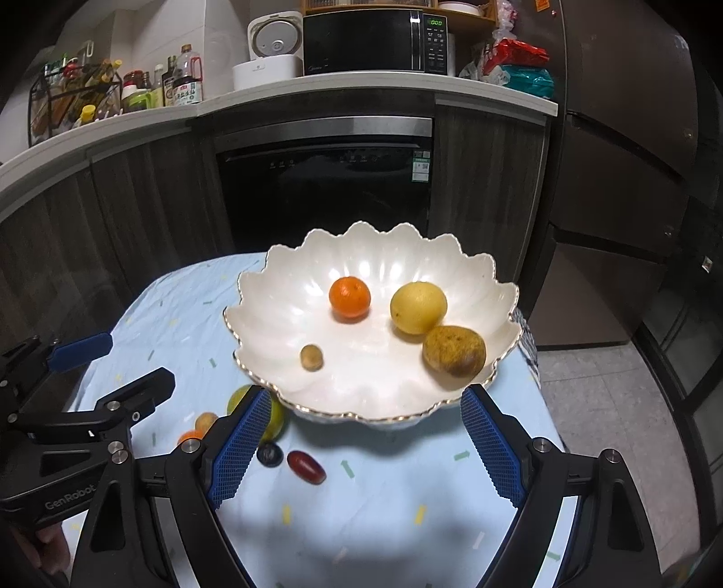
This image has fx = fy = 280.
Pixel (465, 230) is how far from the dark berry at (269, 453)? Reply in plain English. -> The segment joining the dark berry at (269, 453) and pixel (465, 230) has a length of 752 millimeters.
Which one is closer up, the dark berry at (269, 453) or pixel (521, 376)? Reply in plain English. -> Between the dark berry at (269, 453) and pixel (521, 376), the one closer to the camera is the dark berry at (269, 453).
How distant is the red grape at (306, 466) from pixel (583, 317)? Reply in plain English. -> The estimated distance from the red grape at (306, 466) to pixel (583, 317) is 1019 millimeters.
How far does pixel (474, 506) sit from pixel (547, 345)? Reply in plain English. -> Between pixel (547, 345) and pixel (474, 506), the distance is 934 millimeters.
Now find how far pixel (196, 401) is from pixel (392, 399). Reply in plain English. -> Pixel (392, 399) and pixel (196, 401) sit about 195 millimeters from each other.
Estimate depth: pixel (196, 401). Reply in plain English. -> As far as I can tell, pixel (196, 401) is 233 millimeters from the camera.
